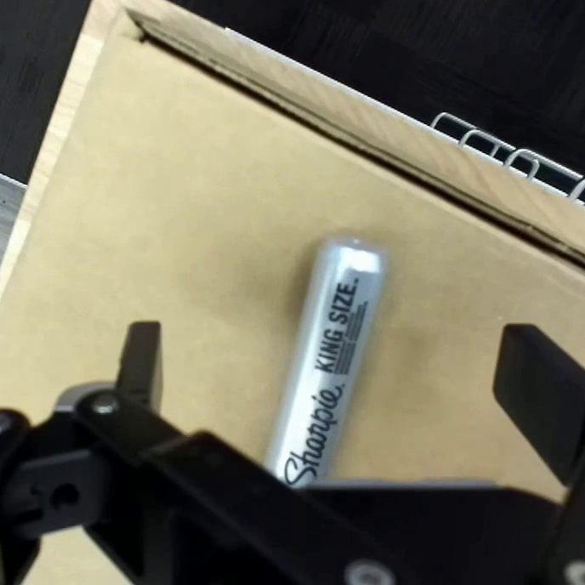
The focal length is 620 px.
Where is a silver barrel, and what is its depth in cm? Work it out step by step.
Pixel: (349, 264)
Opposite edges: (294, 355), (357, 370)
Apparent span = √((357 - 294)² + (370 - 355)²) = 65 px
Real span ≈ 1.9 cm
Depth = focal length · real span / apparent span = 620 · 1.9 / 65 = 18.1 cm
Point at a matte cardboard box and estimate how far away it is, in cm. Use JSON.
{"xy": [231, 161], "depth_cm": 18.2}
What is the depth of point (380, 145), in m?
0.18
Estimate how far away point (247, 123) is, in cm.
17.9
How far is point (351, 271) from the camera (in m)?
0.18
